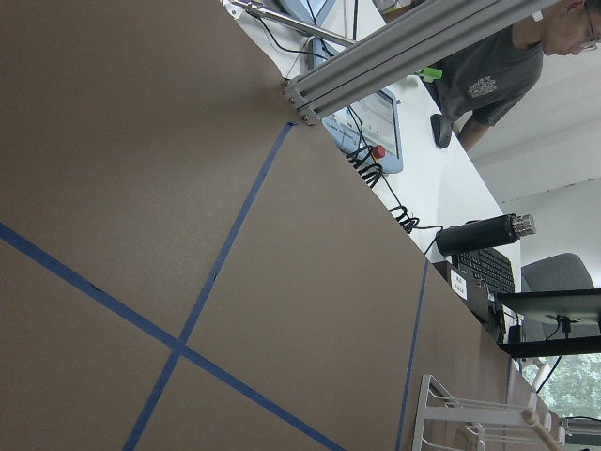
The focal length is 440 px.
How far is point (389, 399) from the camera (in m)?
0.642
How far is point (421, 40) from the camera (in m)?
0.502
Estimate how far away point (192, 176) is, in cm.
46.8
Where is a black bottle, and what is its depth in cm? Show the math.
Location: (500, 230)
Endpoints: (482, 220), (488, 247)
Size in pixels = √((488 - 482)² + (247 - 220)²) = 28 px
Actual size ≈ 6.6 cm
Distance from the camera = focal length · actual size / size in pixels = 440 · 6.6 / 28 = 103.7 cm
